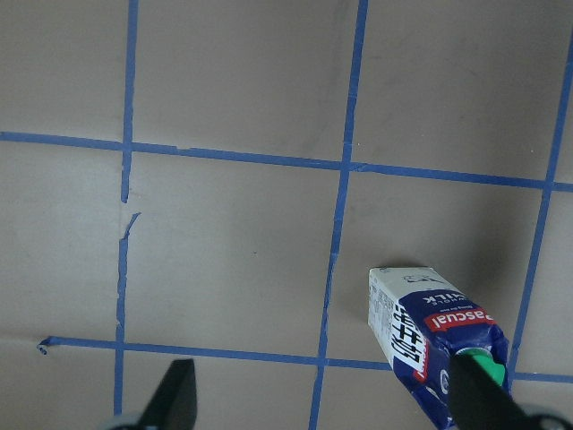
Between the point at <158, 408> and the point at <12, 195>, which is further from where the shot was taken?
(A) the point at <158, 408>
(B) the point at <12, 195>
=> B
